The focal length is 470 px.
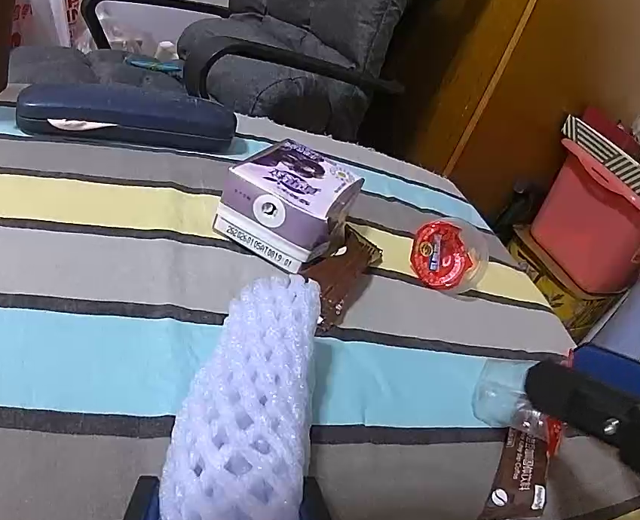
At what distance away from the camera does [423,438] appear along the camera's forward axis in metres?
0.168

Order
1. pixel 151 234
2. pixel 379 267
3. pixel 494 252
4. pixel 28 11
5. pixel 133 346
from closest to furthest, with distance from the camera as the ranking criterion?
1. pixel 133 346
2. pixel 151 234
3. pixel 379 267
4. pixel 494 252
5. pixel 28 11

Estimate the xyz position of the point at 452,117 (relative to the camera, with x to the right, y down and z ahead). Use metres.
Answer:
(0.205, -0.222, 0.665)

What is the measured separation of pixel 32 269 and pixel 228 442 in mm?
117

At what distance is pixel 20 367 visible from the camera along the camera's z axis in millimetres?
122

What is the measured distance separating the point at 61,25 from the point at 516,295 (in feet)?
3.119

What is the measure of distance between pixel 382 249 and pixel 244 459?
0.201 m

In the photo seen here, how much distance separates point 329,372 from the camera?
6.94 inches

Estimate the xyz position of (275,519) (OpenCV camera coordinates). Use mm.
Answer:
(-8, 54, 86)

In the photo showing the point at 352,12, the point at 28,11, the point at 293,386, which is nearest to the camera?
the point at 293,386

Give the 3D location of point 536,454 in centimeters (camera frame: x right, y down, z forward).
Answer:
(9.9, 7.7, 17.6)

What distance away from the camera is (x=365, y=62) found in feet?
1.683

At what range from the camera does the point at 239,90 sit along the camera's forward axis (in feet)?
1.680

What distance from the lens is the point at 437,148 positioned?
69.4cm

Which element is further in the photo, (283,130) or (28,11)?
(28,11)

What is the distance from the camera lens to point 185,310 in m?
0.172

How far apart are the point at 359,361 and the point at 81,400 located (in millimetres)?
111

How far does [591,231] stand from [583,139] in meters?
0.158

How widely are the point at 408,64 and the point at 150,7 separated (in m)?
0.658

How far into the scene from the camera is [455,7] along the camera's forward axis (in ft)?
2.037

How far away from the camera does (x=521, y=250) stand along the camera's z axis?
31.69 inches

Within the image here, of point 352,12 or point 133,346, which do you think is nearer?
point 133,346

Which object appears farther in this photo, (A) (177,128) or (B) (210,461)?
(A) (177,128)
